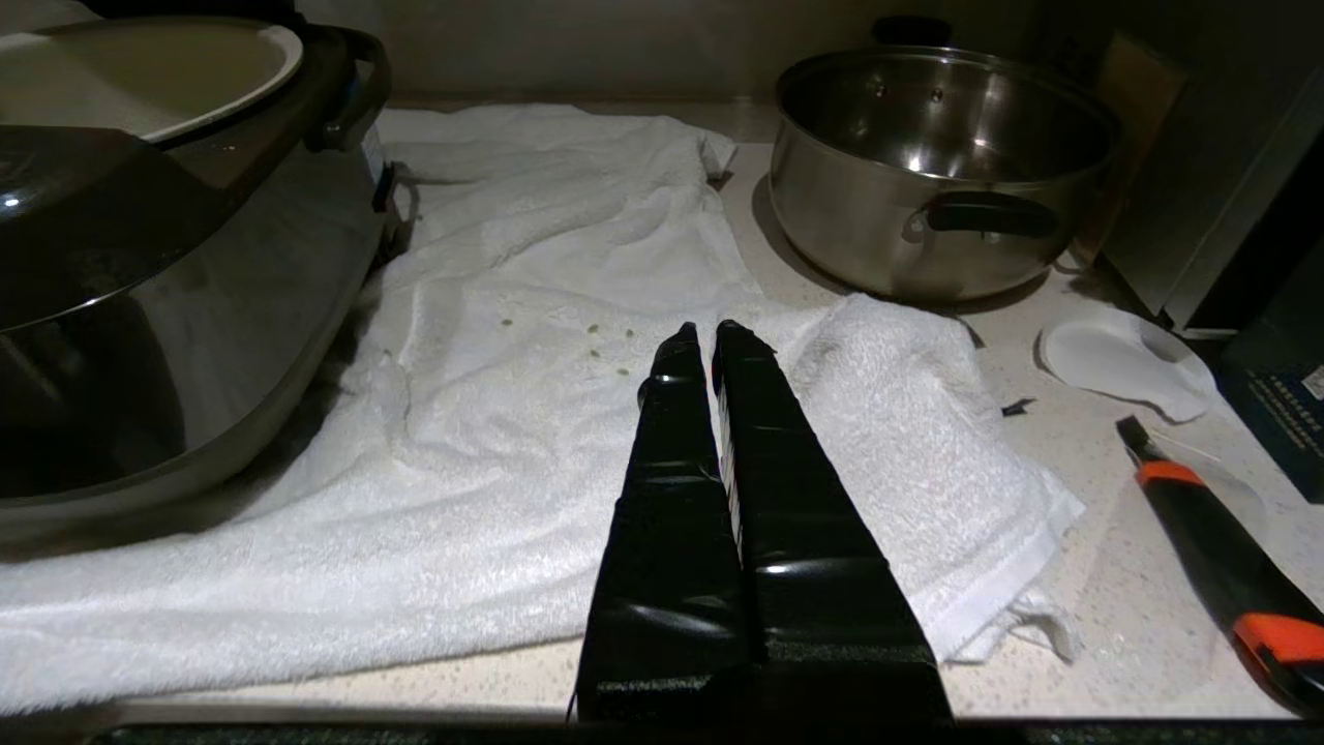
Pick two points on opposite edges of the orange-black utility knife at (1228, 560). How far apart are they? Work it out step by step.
True span ≈ 3.9 cm
Opposite edges: (1197, 590), (1253, 538)
Apparent span = √((1253 − 1197)² + (590 − 538)²) = 76 px
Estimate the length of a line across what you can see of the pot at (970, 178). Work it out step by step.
True span ≈ 21.8 cm
Opposite edges: (772, 161), (1096, 189)
Apparent span = √((1096 − 772)² + (189 − 161)²) = 325 px
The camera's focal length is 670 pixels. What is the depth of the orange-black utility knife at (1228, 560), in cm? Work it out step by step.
Distance from the camera = focal length × true span / apparent span = 670 × 3.9 / 76 = 34.4 cm
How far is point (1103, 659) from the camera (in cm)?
32.1
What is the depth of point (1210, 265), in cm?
42.9
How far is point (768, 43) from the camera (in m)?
0.668
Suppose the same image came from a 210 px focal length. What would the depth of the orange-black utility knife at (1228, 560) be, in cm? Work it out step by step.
Distance from the camera = focal length × true span / apparent span = 210 × 3.9 / 76 = 10.8 cm
